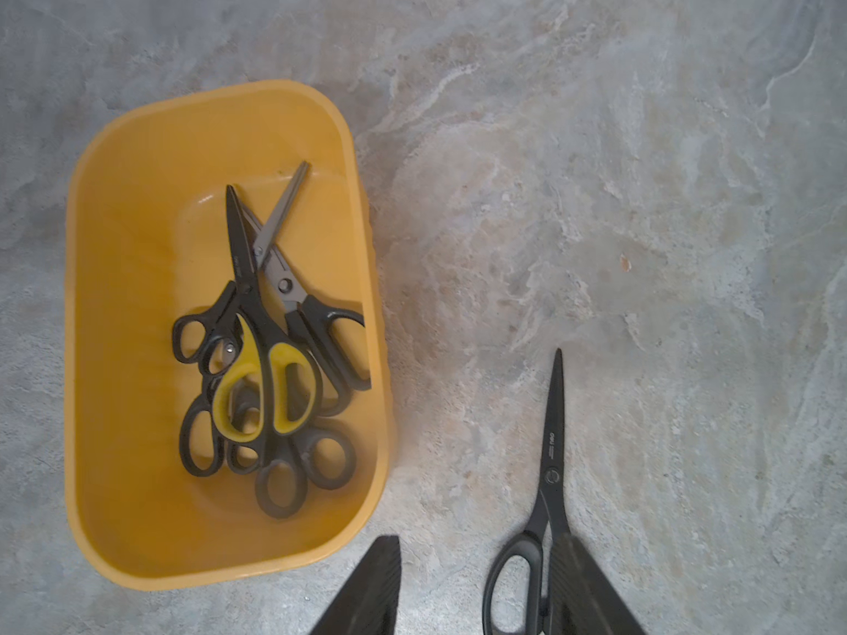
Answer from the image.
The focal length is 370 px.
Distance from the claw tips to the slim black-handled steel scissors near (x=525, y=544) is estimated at 149 millimeters.
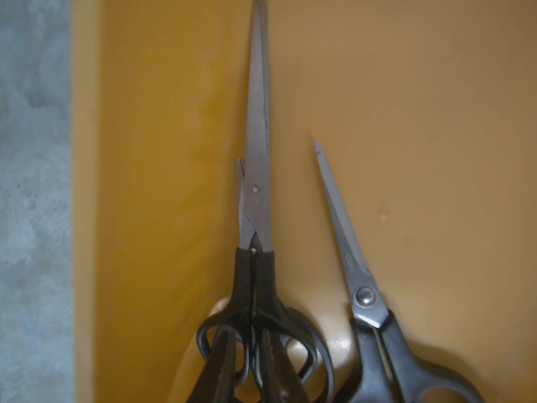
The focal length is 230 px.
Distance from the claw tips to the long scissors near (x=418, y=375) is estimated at 73 millimeters.
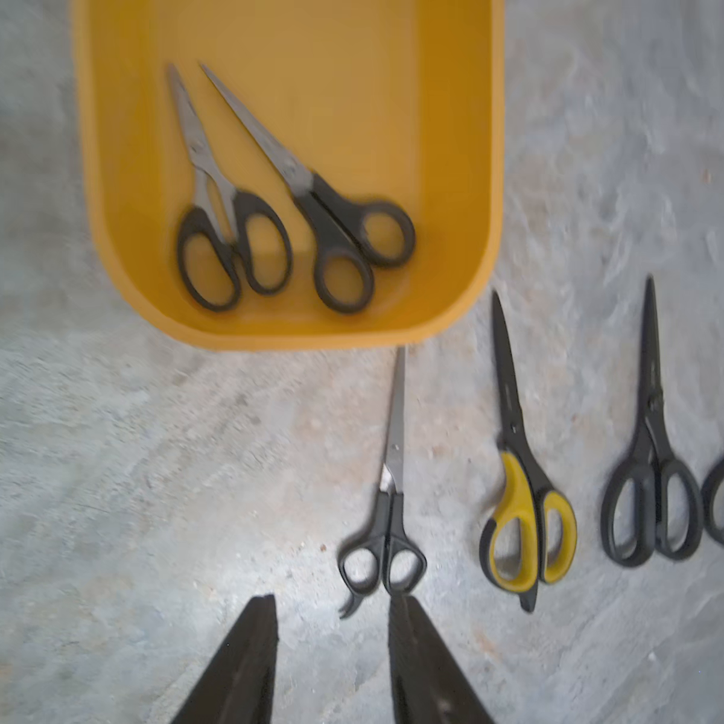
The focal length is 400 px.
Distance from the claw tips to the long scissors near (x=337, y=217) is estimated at 175 millimeters.
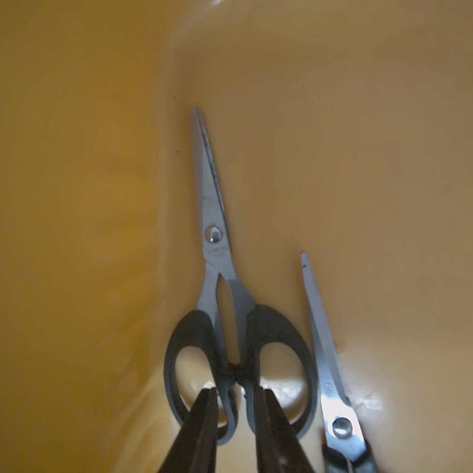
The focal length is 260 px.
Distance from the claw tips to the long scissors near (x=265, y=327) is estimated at 24 millimeters.
